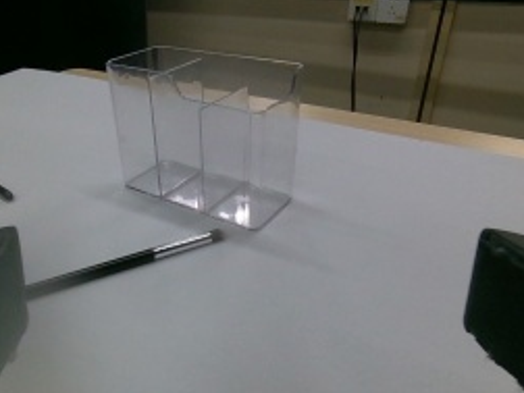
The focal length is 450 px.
Is the breadth of the organizer located at [204, 105] smaller than 0.053m? True or false?
Answer: false
From the camera's point of view, is the wall socket located at [385, 9] or the organizer located at [204, 105] farther away?
Answer: the wall socket
What's the distance between the organizer located at [204, 105] and the wall socket located at [385, 9]?
Answer: 1.283m
